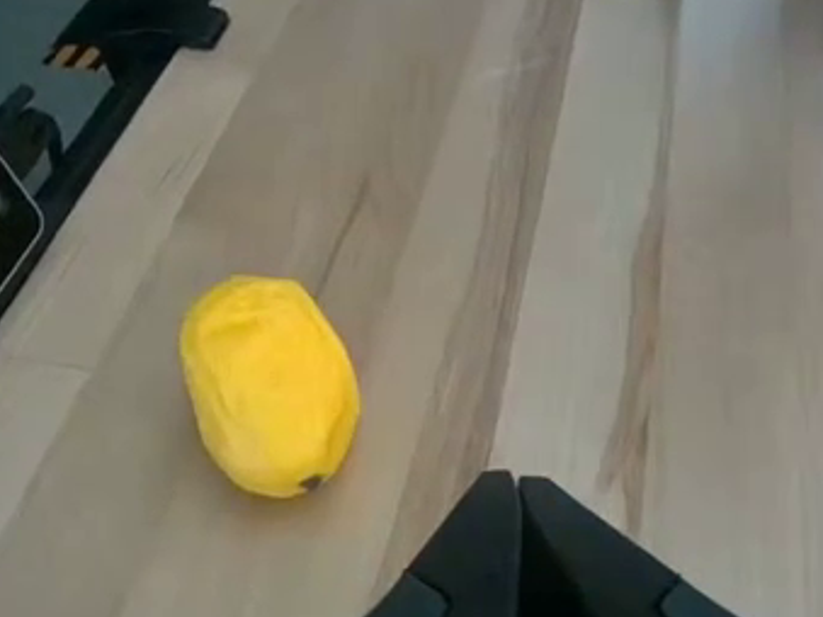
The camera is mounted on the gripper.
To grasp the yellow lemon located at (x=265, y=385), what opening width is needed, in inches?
1.8 in
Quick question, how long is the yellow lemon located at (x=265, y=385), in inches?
2.6 in
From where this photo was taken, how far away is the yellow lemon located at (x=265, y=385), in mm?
213 mm
